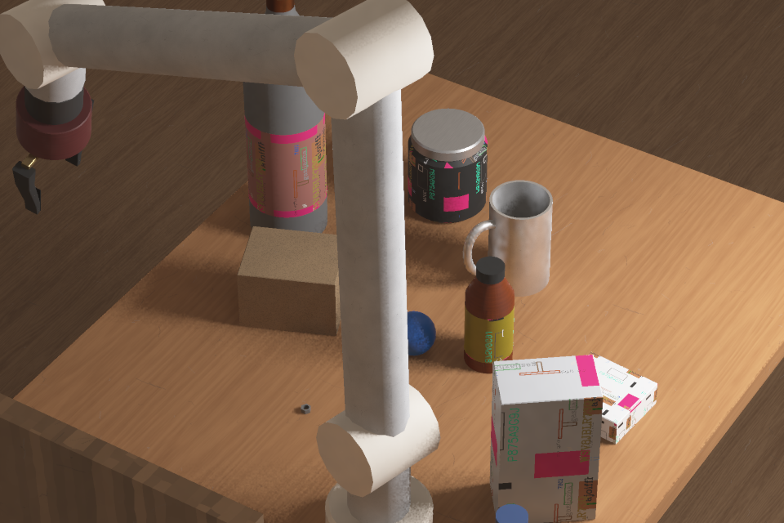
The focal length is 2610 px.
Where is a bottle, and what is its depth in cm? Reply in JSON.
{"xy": [488, 316], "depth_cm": 271.3}
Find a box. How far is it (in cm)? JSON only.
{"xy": [546, 436], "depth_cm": 251.9}
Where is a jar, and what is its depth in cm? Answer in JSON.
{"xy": [447, 166], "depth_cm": 289.9}
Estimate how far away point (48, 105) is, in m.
2.635
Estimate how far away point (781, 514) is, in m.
3.598
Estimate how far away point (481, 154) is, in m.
2.915
